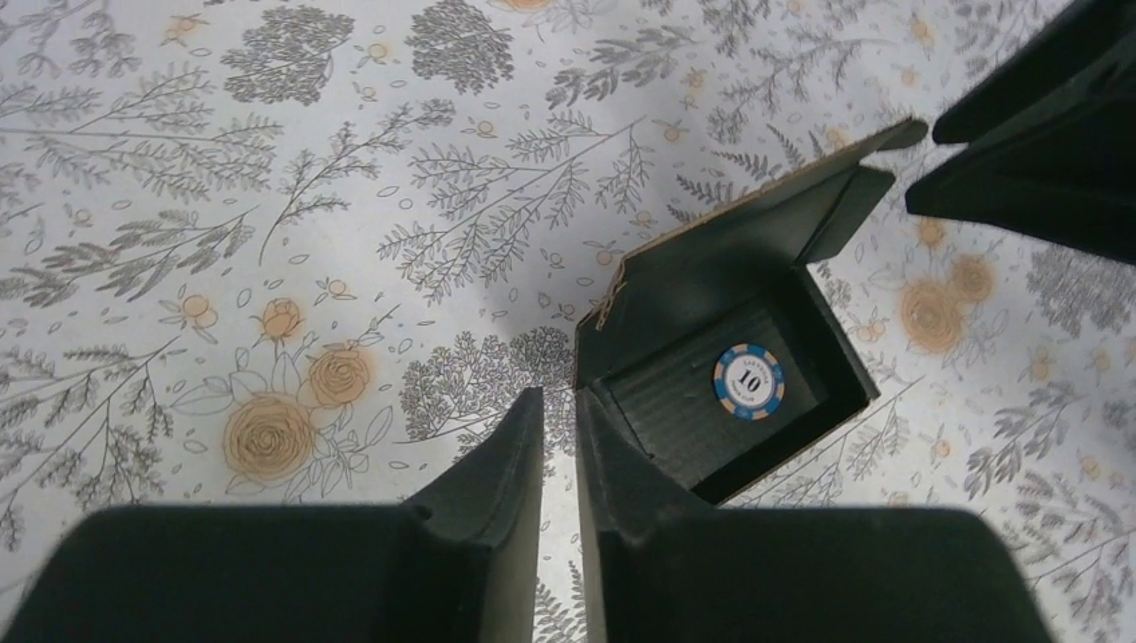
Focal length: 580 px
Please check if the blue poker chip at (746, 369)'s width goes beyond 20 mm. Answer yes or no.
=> yes
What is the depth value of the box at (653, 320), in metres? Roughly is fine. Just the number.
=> 0.24
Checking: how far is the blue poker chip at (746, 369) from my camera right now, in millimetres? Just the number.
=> 304
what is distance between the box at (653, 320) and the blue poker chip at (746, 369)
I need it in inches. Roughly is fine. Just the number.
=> 4
